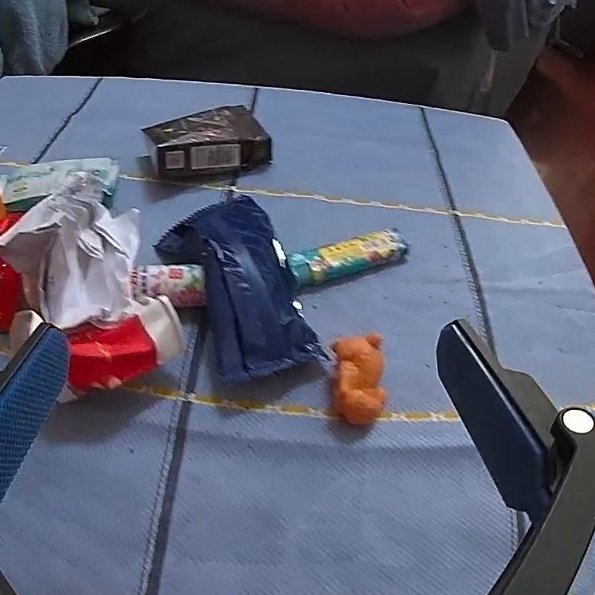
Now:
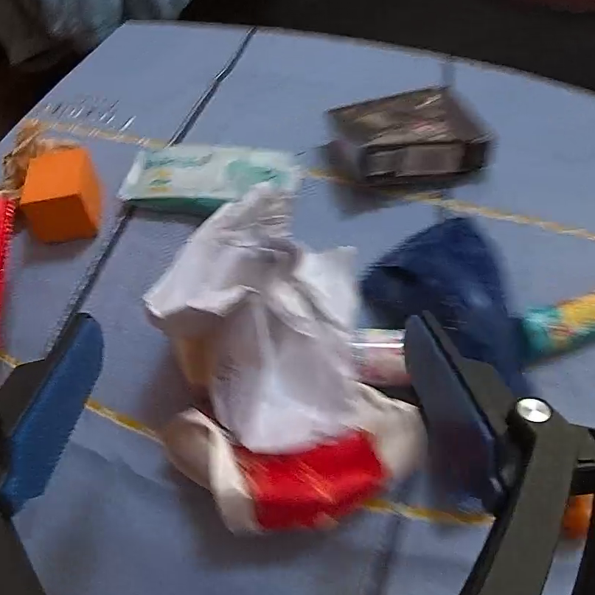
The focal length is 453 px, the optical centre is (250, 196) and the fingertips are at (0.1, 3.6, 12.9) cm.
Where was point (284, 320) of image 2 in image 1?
[84, 249]
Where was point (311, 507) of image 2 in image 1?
[101, 368]
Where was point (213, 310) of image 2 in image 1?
[34, 240]
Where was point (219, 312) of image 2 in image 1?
[40, 244]
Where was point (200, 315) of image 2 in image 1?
[28, 247]
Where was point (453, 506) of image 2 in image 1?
[228, 393]
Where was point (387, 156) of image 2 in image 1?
[179, 154]
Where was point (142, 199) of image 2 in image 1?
[10, 203]
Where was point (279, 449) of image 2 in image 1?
[77, 325]
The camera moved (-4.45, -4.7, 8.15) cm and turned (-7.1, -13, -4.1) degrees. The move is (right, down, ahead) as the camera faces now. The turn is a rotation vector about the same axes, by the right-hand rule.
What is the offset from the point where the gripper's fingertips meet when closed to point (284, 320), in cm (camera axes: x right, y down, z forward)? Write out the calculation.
Match in image 1: (84, 249)
Lens distortion: small
Without the rotation = (84, 249) rotated by (7.1, 13, 4.1) degrees = (193, 183)
Shift in y = 183 - 320 = -137 px
Pixels from centre = 183 - 196 = -13 px
Depth = (focal length * move down - pixels from centre * move ahead) / shift = (453 * (-4.7) - (-13) * 8.15) / (-137) = (-2129.1 - (-105.95)) / (-137) = -2023.15 / (-137) = 14.8 cm
Right of the camera = (x - centre x) * depth / focal length = (284 - 250) * 14.8 / 453 = 1.1 cm
Down from the camera = (y - centre y) * depth / focal length = (320 - 196) * 14.8 / 453 = 4.1 cm
Offset = (right, down, depth) - fingertips = (1.1, 4.1, 14.8) - (0.1, 3.6, 12.9) = (1.0, 0.5, 1.9) cm
Between the fingers? no
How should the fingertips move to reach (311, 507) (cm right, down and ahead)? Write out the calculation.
Match in image 1: (101, 368)
Lens distortion: too large to triangulate
Depth ~ 11.0 cm
Right of the camera ~ 1.8 cm
Down from the camera ~ 9.2 cm
Offset = (right, down, depth) - fingertips = (1.8, 9.2, 11.0) - (0.1, 3.6, 12.9) = (1.7, 5.6, -1.9) cm
Between the fingers? no
